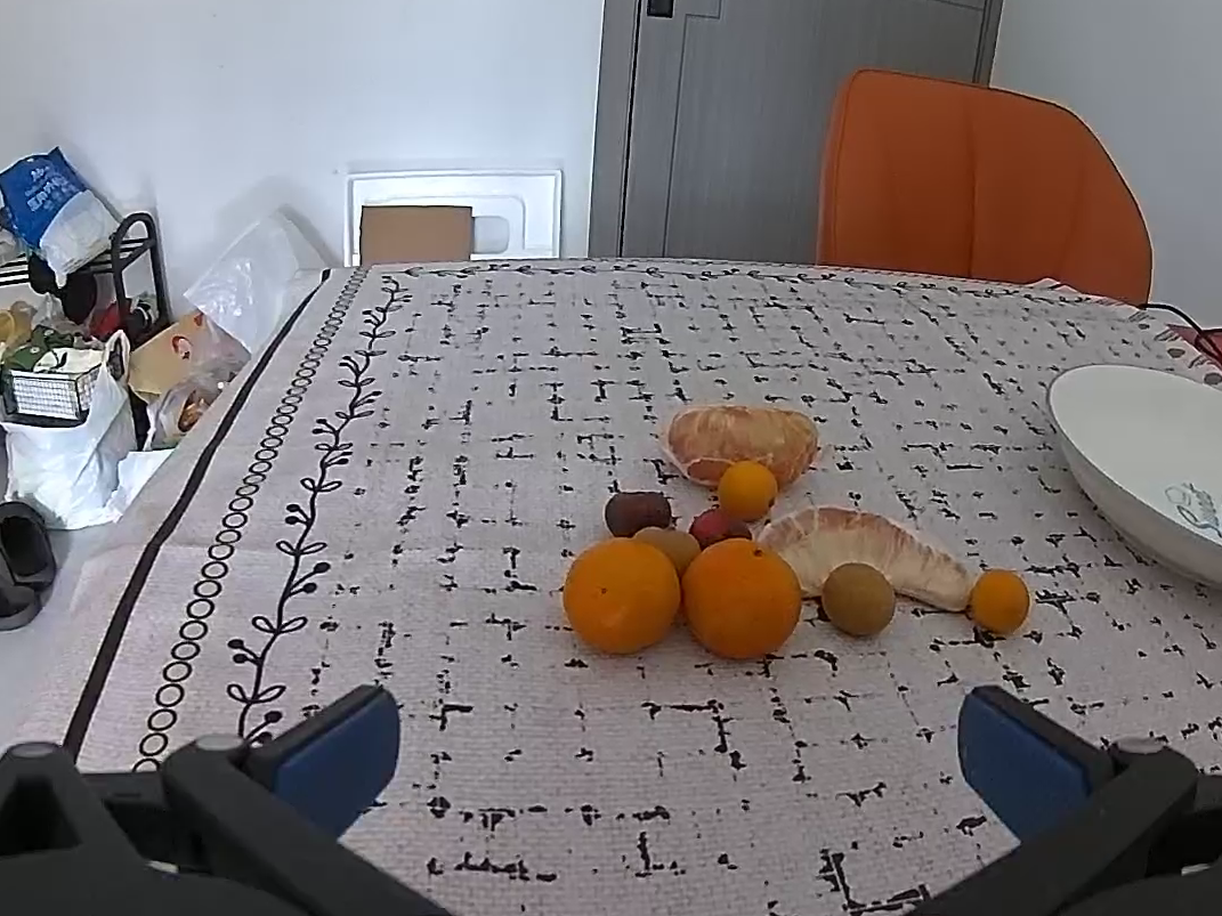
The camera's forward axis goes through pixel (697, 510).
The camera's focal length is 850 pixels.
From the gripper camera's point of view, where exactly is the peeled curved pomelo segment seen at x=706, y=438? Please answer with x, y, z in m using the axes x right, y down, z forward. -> (0.009, -0.024, 0.368)
